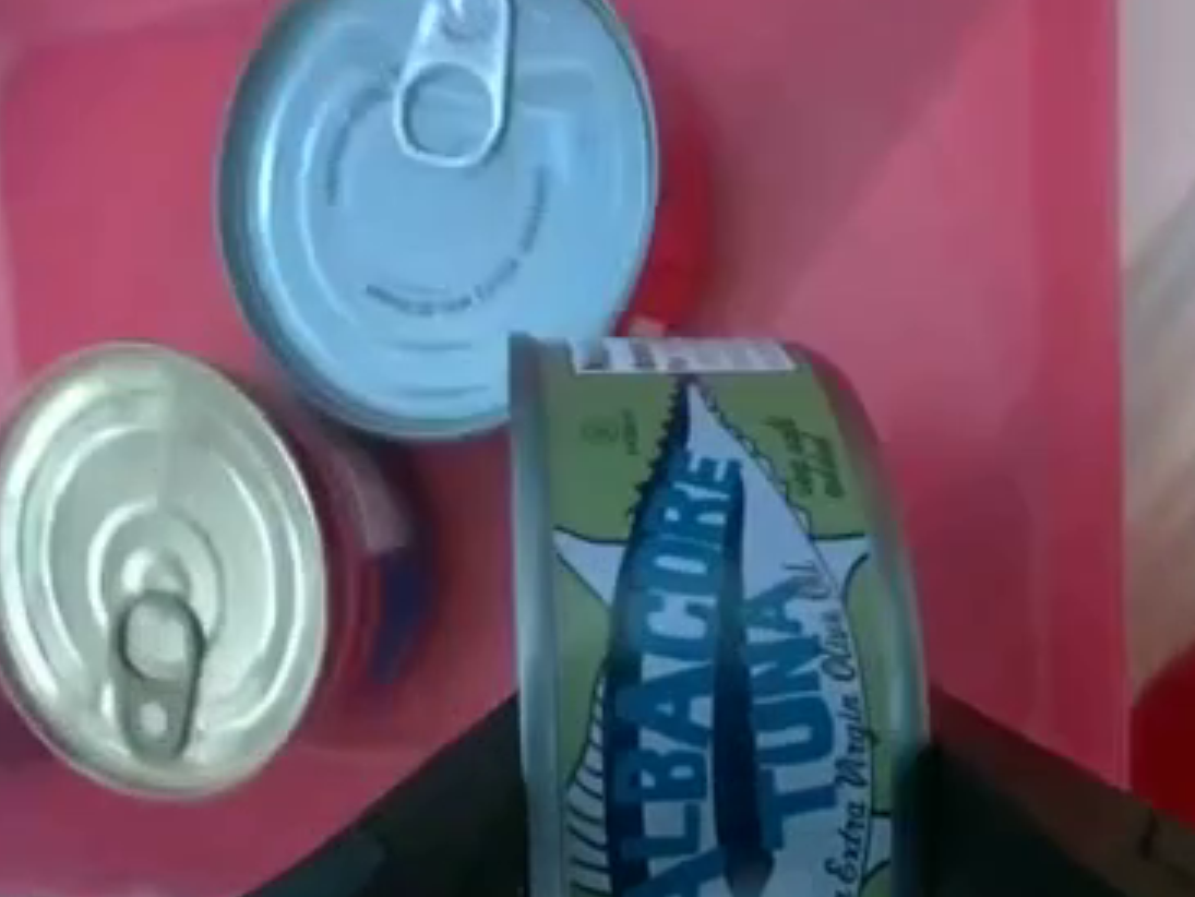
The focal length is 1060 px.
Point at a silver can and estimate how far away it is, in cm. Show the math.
Location: (152, 577)
Endpoints: (152, 348), (152, 797)
Apparent span = 797 − 348 = 449 px
Actual span ≈ 8.5 cm
Depth = focal length × actual span ÷ apparent span = 1060 × 8.5 ÷ 449 = 20.1 cm
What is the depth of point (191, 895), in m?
0.18
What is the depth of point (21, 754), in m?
0.22
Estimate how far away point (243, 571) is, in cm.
19.1
